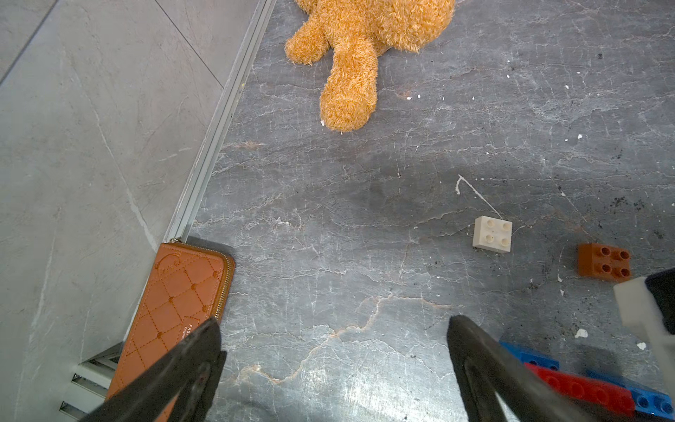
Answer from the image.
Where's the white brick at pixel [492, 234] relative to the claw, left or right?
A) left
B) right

B

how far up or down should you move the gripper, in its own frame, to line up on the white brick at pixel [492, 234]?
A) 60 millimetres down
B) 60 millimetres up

A

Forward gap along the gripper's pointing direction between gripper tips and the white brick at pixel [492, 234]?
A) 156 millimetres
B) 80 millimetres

A

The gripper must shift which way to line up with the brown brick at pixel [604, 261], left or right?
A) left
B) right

B

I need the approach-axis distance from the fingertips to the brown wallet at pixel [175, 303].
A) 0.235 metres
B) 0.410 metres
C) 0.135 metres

C

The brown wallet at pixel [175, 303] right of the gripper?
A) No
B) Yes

A

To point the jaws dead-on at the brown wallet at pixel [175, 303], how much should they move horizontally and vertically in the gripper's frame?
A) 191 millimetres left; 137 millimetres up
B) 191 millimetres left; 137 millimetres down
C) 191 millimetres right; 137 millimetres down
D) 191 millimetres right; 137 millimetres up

B

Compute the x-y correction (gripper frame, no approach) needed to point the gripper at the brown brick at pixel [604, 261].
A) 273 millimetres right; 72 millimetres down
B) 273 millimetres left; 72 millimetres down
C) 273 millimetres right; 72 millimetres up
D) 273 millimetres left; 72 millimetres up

A

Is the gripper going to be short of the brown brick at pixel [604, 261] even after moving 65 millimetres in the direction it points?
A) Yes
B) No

A

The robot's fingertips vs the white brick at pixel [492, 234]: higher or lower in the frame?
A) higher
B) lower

B

